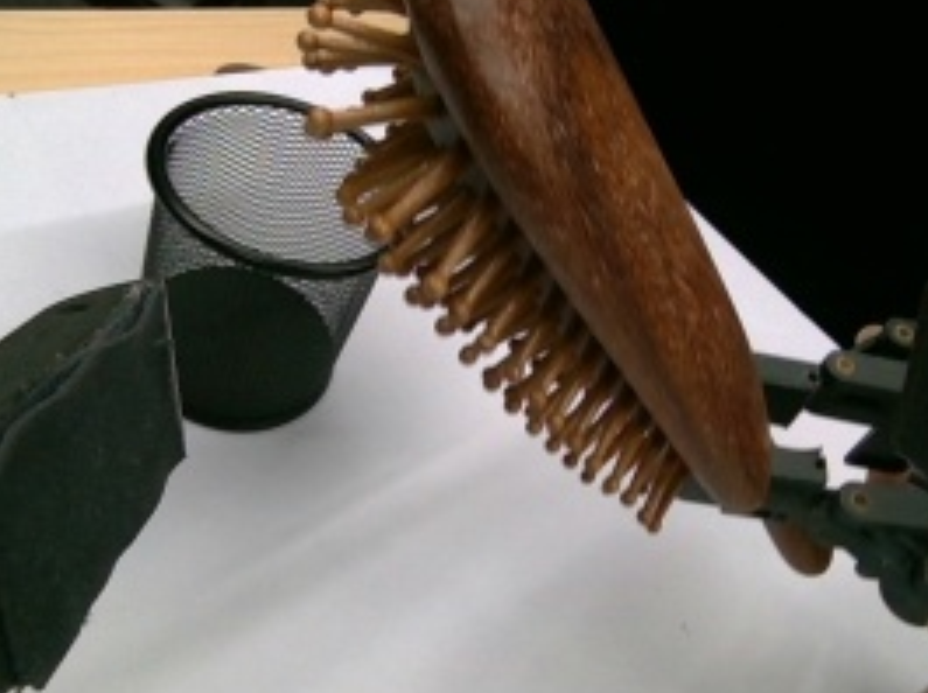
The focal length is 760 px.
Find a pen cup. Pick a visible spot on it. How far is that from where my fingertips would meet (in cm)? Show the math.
Where the fingertips would meet: pixel (558, 321), depth ≈ 11.2 cm
Pen cup: pixel (260, 260), depth ≈ 22.7 cm
Forward = object depth − fingertip depth = 22.7 − 11.2 = 11.5 cm
Right of the fingertips ≈ -7.9 cm
Down from the fingertips ≈ -1.6 cm
Distance = √(forward² + right² + down²) = √(11.5² + (-7.9)² + (-1.6)²) = 14.0 cm
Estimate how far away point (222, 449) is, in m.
0.289
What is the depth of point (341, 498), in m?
0.297
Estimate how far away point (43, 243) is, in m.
0.315
